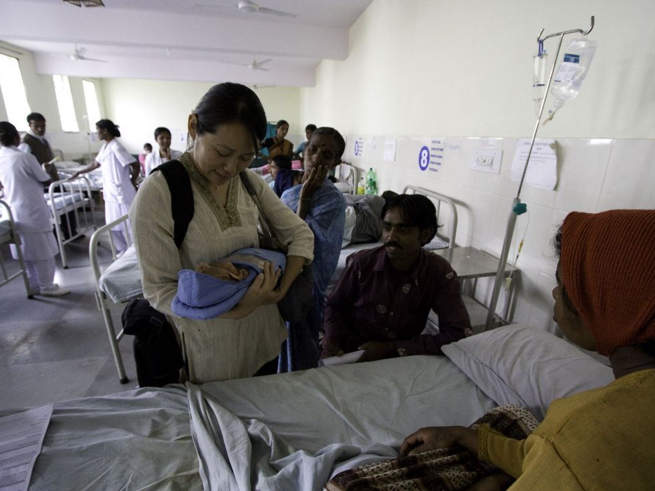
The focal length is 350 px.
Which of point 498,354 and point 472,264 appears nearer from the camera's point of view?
point 498,354

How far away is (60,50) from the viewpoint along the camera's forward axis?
7.69 meters

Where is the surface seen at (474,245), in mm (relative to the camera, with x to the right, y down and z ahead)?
(1140, 2, 2679)

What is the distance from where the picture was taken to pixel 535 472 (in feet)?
1.99

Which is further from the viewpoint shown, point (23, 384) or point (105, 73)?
point (105, 73)

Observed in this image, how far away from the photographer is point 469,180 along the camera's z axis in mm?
2659

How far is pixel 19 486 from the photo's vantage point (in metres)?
0.94

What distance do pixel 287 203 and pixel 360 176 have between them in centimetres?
332

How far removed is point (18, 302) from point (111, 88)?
957 cm

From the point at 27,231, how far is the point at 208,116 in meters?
3.71

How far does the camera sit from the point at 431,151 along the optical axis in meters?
3.18

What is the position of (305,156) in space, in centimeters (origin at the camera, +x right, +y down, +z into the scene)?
(-13, -53, 208)

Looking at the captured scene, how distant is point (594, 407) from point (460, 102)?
2.62m

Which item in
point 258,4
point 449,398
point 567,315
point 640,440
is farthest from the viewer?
point 258,4

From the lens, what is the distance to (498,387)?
1.35 m

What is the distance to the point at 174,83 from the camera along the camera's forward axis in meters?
10.8

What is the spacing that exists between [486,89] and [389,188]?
186 centimetres

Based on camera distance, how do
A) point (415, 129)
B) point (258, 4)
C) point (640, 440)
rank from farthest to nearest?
point (258, 4)
point (415, 129)
point (640, 440)

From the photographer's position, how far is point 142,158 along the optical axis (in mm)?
9732

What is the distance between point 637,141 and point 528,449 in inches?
58.7

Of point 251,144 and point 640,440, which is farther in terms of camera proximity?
point 251,144

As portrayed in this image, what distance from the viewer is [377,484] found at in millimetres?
876

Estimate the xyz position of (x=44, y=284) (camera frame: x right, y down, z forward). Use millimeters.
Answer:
(-2936, 409, 3735)
